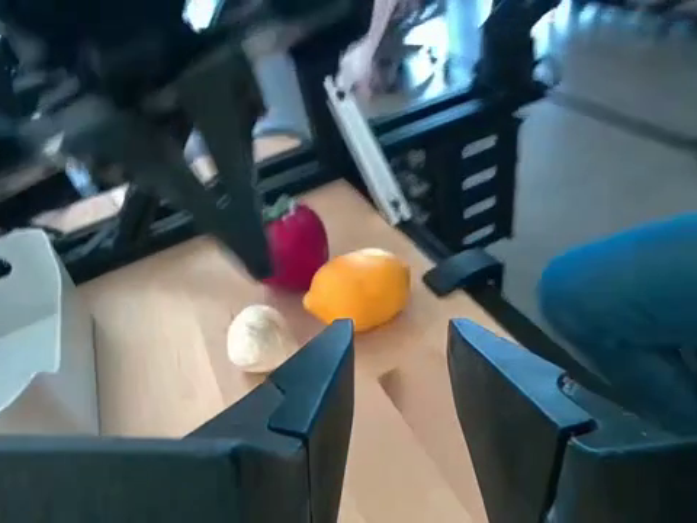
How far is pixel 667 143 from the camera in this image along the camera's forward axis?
1586 millimetres

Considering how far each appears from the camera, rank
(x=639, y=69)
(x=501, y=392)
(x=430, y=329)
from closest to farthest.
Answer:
(x=501, y=392)
(x=430, y=329)
(x=639, y=69)

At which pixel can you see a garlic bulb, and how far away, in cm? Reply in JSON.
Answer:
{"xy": [259, 337], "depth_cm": 30.0}

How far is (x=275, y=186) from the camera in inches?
18.56

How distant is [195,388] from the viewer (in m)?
0.32

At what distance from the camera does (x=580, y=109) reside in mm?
1882

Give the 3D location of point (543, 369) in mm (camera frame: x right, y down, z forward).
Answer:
(32, 18, 77)

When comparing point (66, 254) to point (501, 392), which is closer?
point (501, 392)

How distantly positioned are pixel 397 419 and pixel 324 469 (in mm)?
215

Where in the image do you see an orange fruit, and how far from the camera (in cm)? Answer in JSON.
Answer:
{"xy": [359, 288], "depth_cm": 30.8}

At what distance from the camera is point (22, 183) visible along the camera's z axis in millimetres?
187

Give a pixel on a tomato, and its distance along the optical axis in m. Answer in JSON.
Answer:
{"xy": [298, 238], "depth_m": 0.347}

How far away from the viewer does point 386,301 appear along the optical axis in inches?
12.37

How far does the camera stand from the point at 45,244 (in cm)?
37.6

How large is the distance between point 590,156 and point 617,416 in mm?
1785

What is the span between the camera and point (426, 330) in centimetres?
32.0

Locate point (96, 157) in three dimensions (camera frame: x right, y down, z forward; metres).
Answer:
(-0.088, -0.036, 0.166)

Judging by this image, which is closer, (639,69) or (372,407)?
(372,407)

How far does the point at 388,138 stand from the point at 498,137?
0.14 metres

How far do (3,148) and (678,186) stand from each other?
1.68 meters
